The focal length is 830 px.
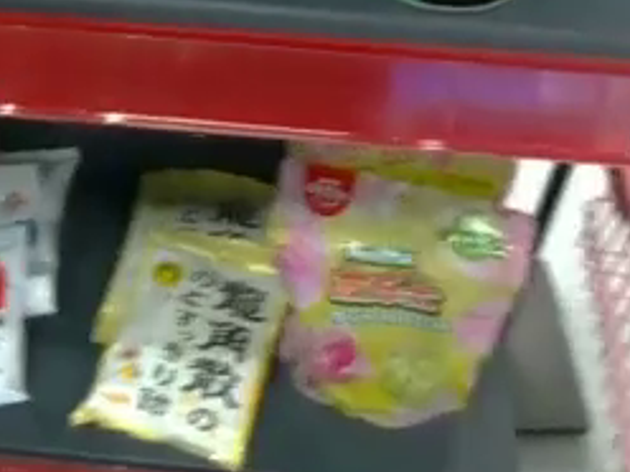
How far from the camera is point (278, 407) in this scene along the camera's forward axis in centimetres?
66.8

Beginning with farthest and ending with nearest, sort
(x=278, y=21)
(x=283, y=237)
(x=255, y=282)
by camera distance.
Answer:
(x=255, y=282) > (x=283, y=237) > (x=278, y=21)

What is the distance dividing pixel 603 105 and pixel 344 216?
0.897 ft

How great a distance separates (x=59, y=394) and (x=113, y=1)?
43.4 centimetres

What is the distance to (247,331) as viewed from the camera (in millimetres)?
680

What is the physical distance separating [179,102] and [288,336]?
368mm

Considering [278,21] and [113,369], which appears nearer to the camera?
[278,21]

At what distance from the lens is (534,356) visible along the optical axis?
1284 millimetres

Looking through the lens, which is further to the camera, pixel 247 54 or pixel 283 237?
pixel 283 237

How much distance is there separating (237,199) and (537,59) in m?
0.487

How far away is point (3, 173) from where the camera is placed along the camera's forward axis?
0.716 m

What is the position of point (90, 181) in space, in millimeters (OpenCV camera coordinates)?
(-219, -52, 789)

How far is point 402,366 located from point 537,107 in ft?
1.110

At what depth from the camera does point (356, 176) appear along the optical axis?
56.7 cm

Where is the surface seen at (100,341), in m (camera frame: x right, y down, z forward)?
(-0.178, 0.086, 0.683)

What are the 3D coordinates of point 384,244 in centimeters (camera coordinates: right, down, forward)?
(4.5, 0.5, 57.1)

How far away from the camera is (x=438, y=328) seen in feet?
1.947

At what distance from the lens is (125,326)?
0.670 m

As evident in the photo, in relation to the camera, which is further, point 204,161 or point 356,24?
point 204,161

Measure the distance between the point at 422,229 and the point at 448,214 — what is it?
19 millimetres

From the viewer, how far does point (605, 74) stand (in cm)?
31.0

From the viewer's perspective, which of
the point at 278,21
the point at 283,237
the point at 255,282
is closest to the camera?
the point at 278,21

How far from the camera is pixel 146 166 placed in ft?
2.584
